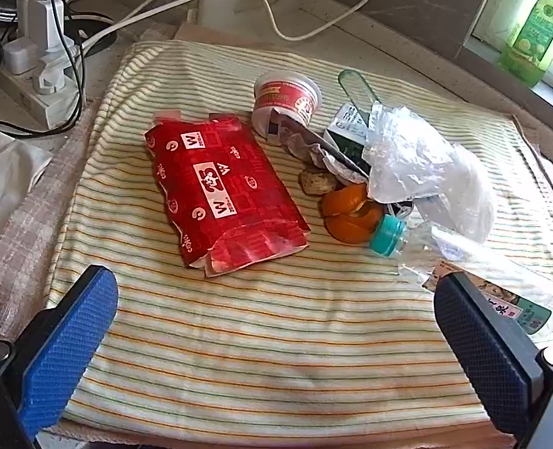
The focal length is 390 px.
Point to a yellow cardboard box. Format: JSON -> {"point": null}
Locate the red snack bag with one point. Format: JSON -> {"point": [222, 191]}
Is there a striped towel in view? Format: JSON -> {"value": true}
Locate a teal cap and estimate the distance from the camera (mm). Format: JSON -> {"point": [387, 235], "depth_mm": 296}
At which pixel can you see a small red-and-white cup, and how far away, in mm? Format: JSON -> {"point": [286, 100], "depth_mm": 354}
